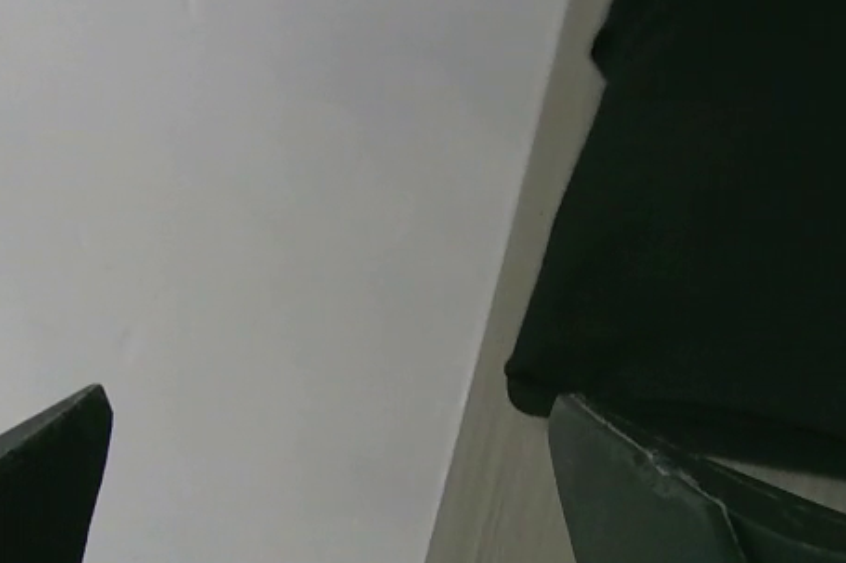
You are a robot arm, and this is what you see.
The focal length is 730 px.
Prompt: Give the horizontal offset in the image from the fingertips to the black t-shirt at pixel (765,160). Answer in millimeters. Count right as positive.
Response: +157

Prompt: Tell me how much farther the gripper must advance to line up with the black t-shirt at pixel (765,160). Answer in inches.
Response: 5.3

